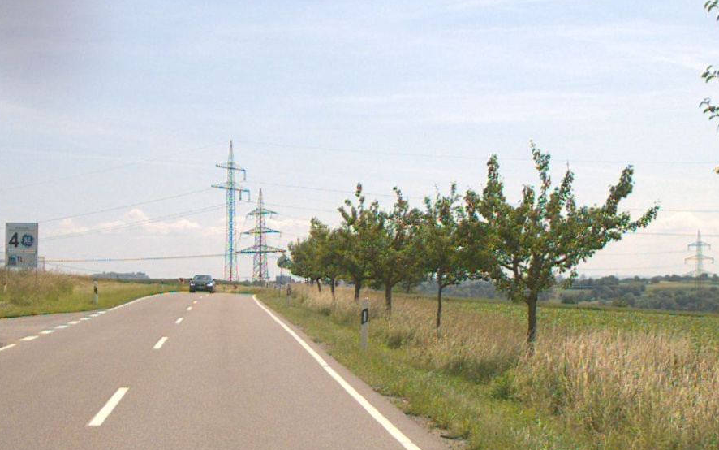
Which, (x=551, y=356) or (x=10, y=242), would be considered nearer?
(x=551, y=356)

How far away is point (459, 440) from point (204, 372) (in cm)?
745

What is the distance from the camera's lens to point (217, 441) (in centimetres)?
1183

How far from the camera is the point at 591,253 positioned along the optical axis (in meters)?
24.1

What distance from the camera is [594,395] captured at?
1562cm

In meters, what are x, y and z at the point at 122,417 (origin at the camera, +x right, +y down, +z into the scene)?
(-2.47, 1.91, 13.46)

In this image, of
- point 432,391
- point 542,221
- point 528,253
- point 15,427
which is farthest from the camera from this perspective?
point 542,221

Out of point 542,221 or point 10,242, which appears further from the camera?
point 10,242

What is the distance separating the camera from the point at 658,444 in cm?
1338

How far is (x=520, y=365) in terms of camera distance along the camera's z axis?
2106cm

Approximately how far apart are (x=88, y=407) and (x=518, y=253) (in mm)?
10601

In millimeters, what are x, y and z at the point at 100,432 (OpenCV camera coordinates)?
(-2450, 1864, 12187)

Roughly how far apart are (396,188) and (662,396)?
30.0 meters

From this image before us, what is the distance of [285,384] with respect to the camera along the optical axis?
18.0 meters

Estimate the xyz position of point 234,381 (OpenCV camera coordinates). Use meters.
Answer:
(-1.74, 2.07, 18.06)

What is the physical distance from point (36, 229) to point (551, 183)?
3303cm

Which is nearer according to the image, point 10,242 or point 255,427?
point 255,427

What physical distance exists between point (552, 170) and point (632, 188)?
172 cm

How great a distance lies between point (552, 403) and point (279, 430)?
5749 millimetres

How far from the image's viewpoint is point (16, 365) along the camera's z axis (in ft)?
68.9

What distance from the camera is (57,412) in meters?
14.0

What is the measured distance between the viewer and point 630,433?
47.7 ft

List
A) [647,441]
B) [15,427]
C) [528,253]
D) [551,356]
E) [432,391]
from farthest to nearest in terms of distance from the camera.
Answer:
[528,253] → [551,356] → [432,391] → [647,441] → [15,427]
